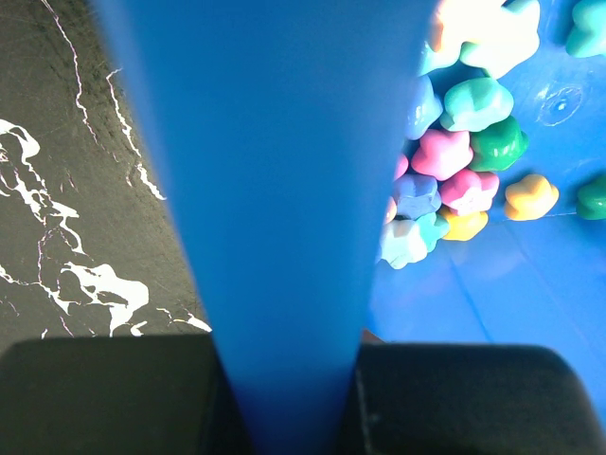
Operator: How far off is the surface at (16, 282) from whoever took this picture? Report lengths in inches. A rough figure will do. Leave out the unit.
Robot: 6
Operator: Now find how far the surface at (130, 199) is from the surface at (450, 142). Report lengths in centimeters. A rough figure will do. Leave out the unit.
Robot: 14
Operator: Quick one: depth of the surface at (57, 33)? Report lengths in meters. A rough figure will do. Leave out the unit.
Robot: 0.12
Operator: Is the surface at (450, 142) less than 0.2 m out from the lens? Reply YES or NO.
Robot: YES
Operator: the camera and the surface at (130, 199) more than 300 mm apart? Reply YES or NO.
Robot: NO
